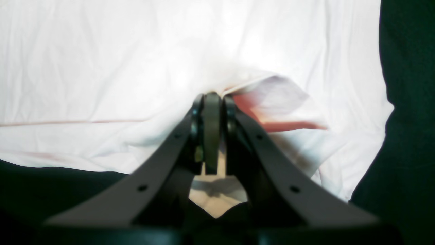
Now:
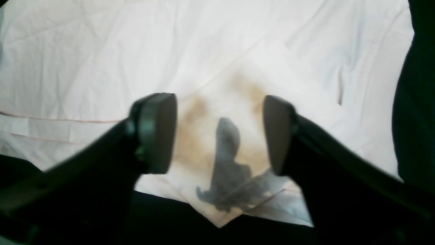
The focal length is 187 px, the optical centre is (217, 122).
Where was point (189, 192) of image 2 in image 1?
hidden
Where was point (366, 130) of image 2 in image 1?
[348, 66]
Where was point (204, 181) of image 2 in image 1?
hidden
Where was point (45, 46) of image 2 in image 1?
out of view
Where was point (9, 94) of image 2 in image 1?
out of view
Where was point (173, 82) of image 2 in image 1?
[146, 29]
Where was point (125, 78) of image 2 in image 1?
[91, 29]
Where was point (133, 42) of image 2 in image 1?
out of view
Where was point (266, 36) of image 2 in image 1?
out of view
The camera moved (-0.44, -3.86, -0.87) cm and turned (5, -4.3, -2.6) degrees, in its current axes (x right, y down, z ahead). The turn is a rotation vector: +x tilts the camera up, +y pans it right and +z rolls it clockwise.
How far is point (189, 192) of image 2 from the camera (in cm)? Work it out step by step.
In image 1: hidden, so can't triangulate
Depth by eye ≈ 23.1 cm
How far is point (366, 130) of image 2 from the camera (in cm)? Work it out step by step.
In image 1: (348, 66)
Lens distortion: small
With the camera's turn undone = (348, 66) rotated by (-5, 4.3, 2.6) degrees = (369, 87)
Disparity in y = 87 - 130 = -43 px
Pixels from centre = 87 - 122 = -35 px
Depth = (focal length * move down - pixels from centre * move ahead) / disparity = (187 * (-3.86) - (-35) * (-0.87)) / (-43) = (-721.82 - 30.45) / (-43) = -752.27 / (-43) = 17.5 cm
